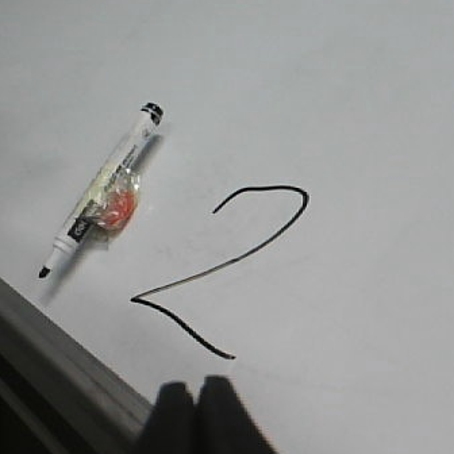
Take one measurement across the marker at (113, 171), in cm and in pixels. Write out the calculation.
Actual size ≈ 13.6 cm
Endpoints: (43, 278), (157, 105)
Apparent size = sqrt((157 - 43)^2 + (278 - 105)^2) = 207 px
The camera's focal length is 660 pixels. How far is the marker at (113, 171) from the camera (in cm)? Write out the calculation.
Distance from the camera = focal length * actual size / apparent size = 660 * 13.6 / 207 = 43.4 cm
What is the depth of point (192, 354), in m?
0.349
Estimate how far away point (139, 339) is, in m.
0.372
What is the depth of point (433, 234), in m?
0.318
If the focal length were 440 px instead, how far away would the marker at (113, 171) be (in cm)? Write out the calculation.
Distance from the camera = focal length * actual size / apparent size = 440 * 13.6 / 207 = 28.9 cm
